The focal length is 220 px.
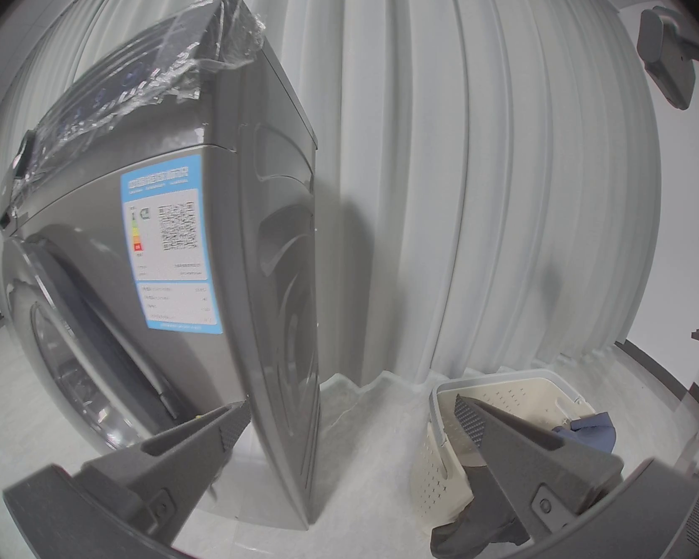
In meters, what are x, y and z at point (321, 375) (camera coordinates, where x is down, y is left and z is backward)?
(0.377, 0.108, -0.804)

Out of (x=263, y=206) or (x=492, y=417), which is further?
(x=263, y=206)

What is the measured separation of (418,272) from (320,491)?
0.728m

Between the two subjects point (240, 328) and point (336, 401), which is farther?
point (336, 401)

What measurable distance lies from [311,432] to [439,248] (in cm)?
62.3

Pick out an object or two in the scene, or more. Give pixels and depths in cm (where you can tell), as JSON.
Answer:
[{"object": "basket", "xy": [495, 391], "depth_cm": 42.6}, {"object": "black clothes", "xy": [482, 521]}]

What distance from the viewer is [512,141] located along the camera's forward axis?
540 mm

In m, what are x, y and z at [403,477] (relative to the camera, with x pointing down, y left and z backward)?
(0.560, -0.155, -0.470)

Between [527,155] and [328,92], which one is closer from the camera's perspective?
[328,92]

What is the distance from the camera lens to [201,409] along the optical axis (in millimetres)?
154

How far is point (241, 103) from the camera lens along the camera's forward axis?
109mm

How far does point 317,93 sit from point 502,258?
2.747 ft

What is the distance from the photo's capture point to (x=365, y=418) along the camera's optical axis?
683 millimetres

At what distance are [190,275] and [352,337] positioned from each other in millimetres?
699

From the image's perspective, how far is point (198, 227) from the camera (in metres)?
0.106

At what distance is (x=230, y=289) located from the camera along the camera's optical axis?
126 millimetres

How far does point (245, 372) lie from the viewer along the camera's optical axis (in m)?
0.145

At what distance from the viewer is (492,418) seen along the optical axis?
0.219 ft
